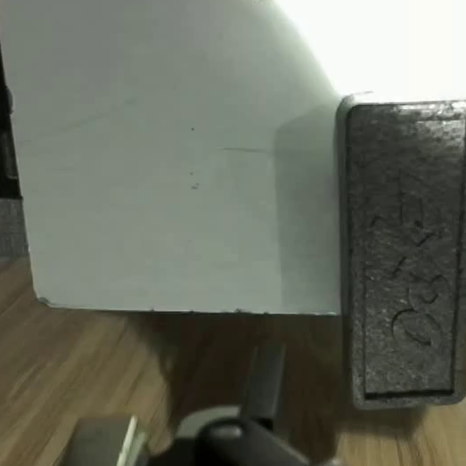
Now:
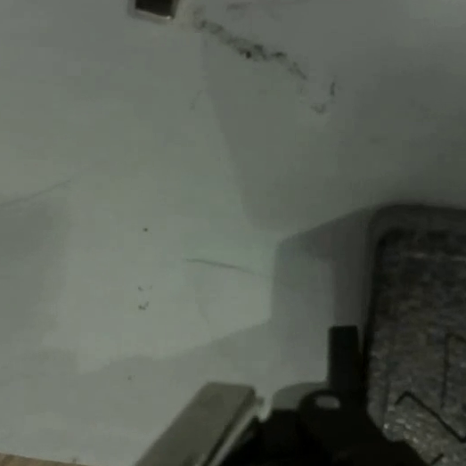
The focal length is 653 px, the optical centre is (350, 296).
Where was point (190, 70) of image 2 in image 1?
[217, 13]
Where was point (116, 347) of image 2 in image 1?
[178, 218]
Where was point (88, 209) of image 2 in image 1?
[151, 119]
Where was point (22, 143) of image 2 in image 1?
[100, 75]
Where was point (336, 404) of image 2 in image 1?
on the gripper
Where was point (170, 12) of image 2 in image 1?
out of view
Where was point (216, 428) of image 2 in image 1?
on the gripper
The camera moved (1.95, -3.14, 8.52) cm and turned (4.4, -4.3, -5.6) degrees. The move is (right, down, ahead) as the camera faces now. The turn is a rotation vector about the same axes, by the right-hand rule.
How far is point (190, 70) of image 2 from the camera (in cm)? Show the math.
In image 1: (217, 13)
Lens distortion: small
Without the rotation = (217, 13) rotated by (-4.4, 4.3, 5.6) degrees = (295, 65)
Shift in x = 295 − 190 = 105 px
Pixels from centre = 295 − 350 = -55 px
Depth = (focal length × move right − pixels from centre × move ahead) / shift = (653 × 1.95 − (-55) × 8.52) / 105 = (1273.35 − (-468.6)) / 105 = 1741.95 / 105 = 16.6 cm
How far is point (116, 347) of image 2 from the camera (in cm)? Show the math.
In image 1: (178, 218)
Lens distortion: small
Without the rotation = (178, 218) rotated by (-4.4, 4.3, 5.6) degrees = (236, 256)
Shift in x = 236 − 116 = 120 px
Pixels from centre = 236 − 350 = -114 px
Depth = (focal length × move right − pixels from centre × move ahead) / shift = (653 × 1.95 − (-114) × 8.52) / 120 = (1273.35 − (-971.28)) / 120 = 2244.63 / 120 = 18.7 cm
